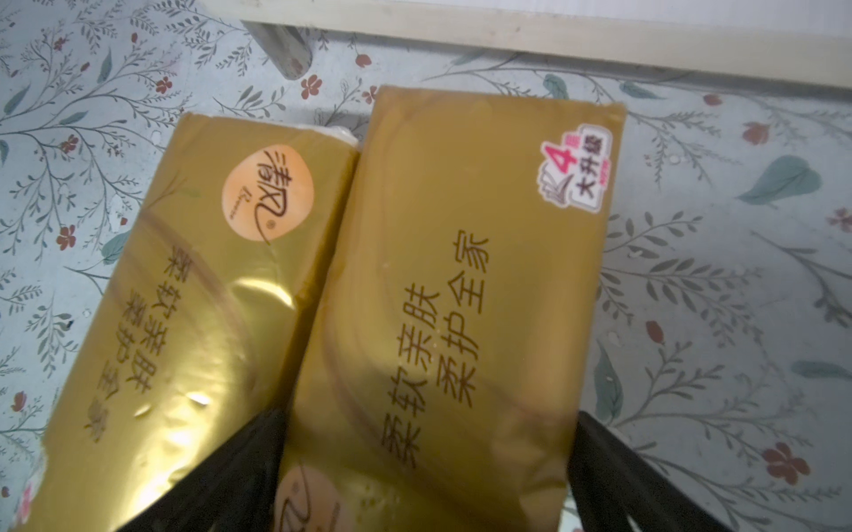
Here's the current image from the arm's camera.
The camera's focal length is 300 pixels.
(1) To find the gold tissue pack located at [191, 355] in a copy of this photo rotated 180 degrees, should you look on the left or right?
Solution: Right
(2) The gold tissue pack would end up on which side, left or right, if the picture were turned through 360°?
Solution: Left
